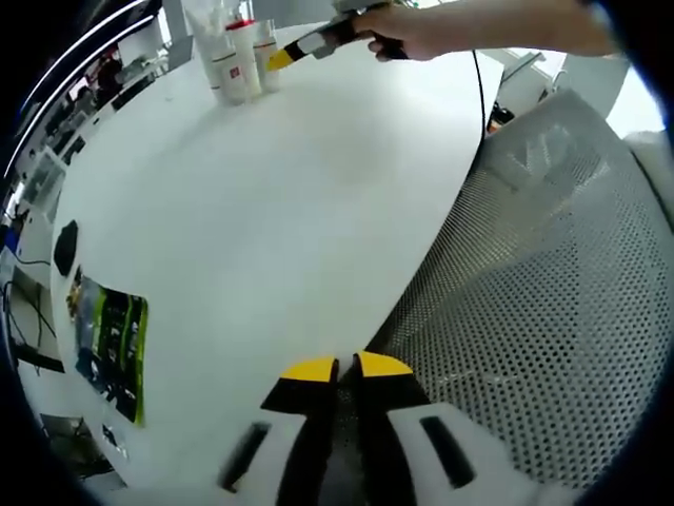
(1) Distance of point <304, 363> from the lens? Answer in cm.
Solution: Point <304, 363> sits about 9.8 cm away.
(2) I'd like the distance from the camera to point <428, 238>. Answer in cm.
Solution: The depth is 16.0 cm.
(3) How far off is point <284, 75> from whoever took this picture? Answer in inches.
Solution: It's roughly 11.7 in from the lens.
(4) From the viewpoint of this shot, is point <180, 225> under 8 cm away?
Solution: No
